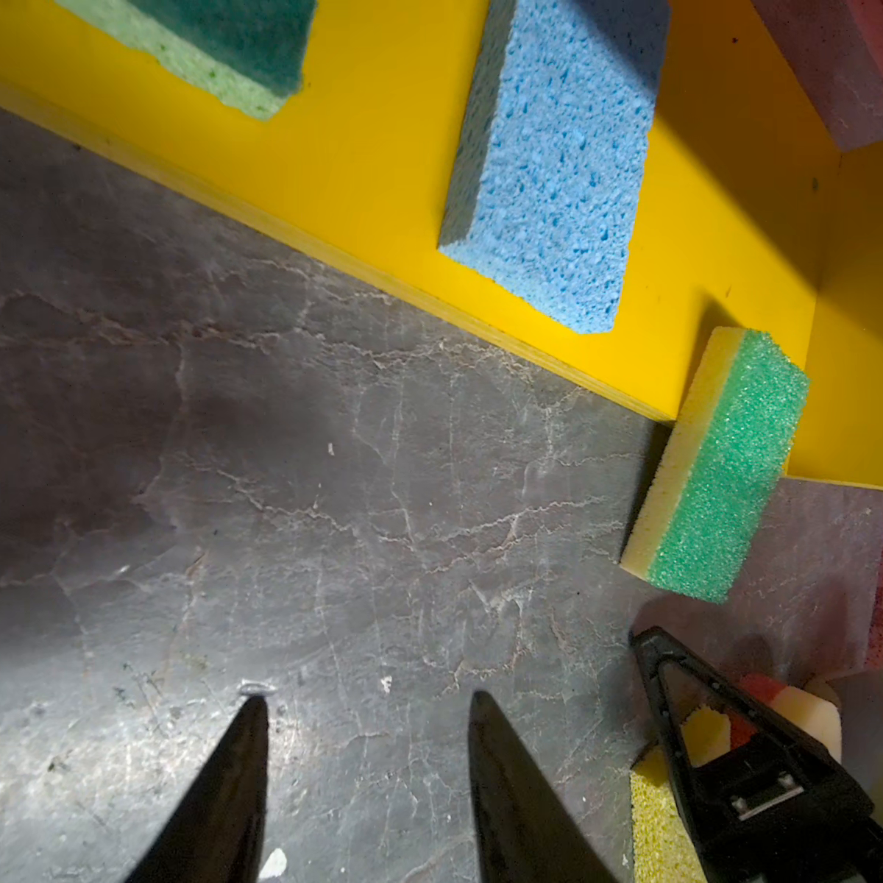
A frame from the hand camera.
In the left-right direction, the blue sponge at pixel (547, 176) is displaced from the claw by 59 millimeters right.
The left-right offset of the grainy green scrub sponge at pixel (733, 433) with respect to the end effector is 171 millimeters right.
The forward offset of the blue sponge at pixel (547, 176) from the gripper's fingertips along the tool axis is 114 millimeters.
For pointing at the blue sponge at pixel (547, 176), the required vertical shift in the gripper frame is up.
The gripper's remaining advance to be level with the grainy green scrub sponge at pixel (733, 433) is 142 millimeters.
